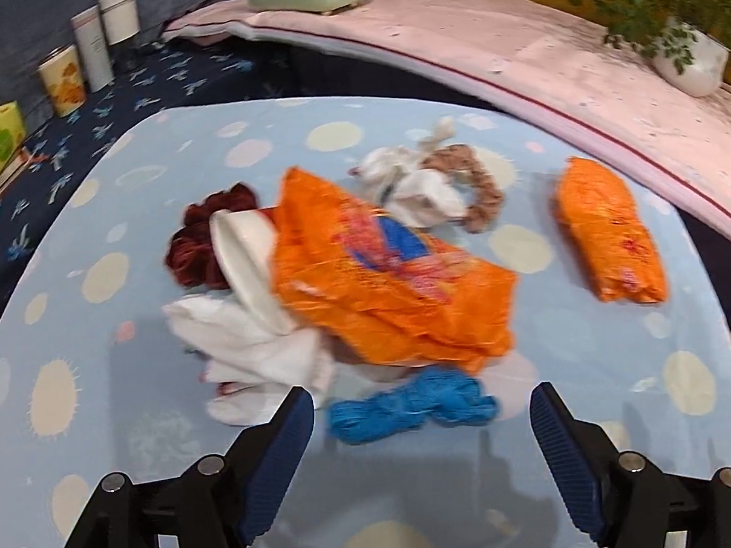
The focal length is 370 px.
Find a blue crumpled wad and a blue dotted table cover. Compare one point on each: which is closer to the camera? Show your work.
Blue crumpled wad: at (411, 411), depth ≈ 17.0 cm
Blue dotted table cover: at (599, 355), depth ≈ 21.5 cm
Compare the depths: 17.0 < 21.5
Closer to the camera: blue crumpled wad
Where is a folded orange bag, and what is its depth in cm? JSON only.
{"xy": [609, 230], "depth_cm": 24.8}
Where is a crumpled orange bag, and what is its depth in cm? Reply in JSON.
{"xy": [382, 283], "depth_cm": 18.4}
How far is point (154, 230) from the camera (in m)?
0.246
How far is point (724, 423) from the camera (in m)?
0.188
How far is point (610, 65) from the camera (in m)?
0.479
